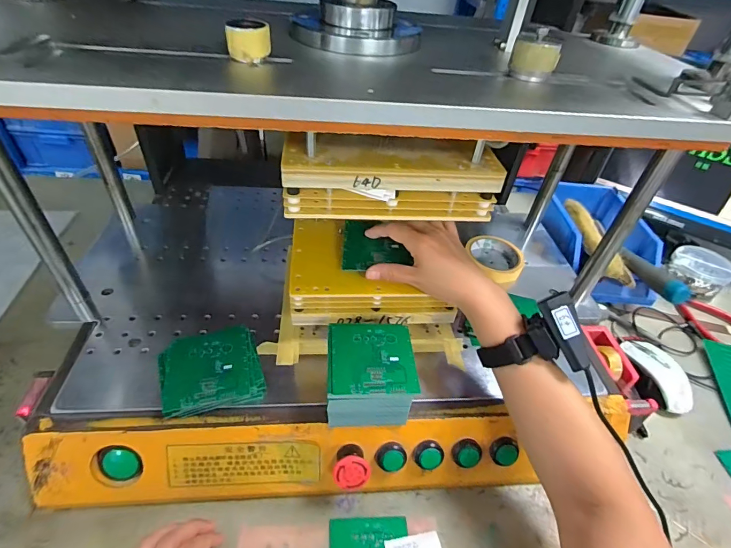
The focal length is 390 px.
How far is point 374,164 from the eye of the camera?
0.339m

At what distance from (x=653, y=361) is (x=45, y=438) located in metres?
0.753

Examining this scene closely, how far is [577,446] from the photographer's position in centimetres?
33.9

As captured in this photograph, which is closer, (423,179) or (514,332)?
(423,179)

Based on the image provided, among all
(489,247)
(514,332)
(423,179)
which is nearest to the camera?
(423,179)

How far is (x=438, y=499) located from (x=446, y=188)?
1.125 ft

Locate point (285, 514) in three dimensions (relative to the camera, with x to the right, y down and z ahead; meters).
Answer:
(-0.086, 0.257, 0.422)

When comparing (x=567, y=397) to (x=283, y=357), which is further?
(x=283, y=357)

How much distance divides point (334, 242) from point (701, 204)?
73.4 centimetres

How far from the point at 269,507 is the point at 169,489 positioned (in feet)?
0.343

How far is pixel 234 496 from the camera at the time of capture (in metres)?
0.418

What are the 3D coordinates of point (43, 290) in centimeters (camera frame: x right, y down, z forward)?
(-49.2, 2.6, 60.0)

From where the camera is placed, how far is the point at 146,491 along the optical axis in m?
0.405

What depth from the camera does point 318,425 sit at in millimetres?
412

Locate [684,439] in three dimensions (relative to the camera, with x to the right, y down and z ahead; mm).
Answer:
(426, 221, 526)

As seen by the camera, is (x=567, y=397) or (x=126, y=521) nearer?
(x=567, y=397)

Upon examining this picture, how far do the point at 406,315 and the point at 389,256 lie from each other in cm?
7.3

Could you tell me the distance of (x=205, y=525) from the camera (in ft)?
1.244

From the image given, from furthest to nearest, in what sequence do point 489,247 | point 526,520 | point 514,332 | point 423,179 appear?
1. point 489,247
2. point 526,520
3. point 514,332
4. point 423,179

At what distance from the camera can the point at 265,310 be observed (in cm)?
52.2

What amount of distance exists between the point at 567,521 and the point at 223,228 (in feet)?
1.885

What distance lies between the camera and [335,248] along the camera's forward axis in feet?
1.613

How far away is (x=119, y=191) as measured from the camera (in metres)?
0.591
